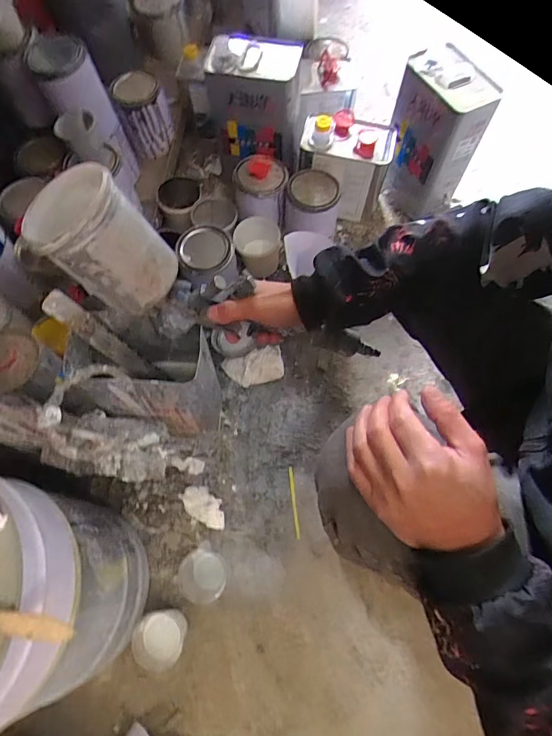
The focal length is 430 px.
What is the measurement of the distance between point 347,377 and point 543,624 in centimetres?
55.7

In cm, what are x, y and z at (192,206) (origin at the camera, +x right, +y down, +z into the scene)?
(-16.8, -32.3, 85.2)

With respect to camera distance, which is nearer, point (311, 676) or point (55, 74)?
point (311, 676)

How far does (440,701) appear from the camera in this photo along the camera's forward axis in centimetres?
61.3

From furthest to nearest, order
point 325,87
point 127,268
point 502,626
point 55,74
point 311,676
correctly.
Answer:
point 325,87 → point 55,74 → point 311,676 → point 127,268 → point 502,626

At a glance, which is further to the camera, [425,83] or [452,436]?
[425,83]

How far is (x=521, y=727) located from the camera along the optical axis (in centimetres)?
27.2

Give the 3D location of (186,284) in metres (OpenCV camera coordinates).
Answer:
(-0.098, -0.091, 0.466)

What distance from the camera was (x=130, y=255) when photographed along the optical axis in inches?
15.32

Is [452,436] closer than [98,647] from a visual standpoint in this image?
Yes

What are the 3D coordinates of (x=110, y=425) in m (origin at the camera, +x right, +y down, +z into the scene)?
(-0.236, 0.082, 0.607)

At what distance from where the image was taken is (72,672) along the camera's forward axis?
51.2cm

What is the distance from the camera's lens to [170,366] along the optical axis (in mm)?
705

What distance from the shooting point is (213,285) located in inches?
18.13

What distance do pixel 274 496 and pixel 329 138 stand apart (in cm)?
66.3

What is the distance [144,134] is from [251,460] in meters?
0.697

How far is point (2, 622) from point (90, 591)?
156 millimetres

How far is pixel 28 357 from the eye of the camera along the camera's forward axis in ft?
1.989

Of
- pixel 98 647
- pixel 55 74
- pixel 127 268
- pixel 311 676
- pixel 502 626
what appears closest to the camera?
pixel 502 626

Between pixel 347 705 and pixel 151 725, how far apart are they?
284 millimetres

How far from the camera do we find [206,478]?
2.414 feet

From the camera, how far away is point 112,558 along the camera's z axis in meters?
0.573

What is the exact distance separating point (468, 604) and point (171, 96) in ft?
3.502
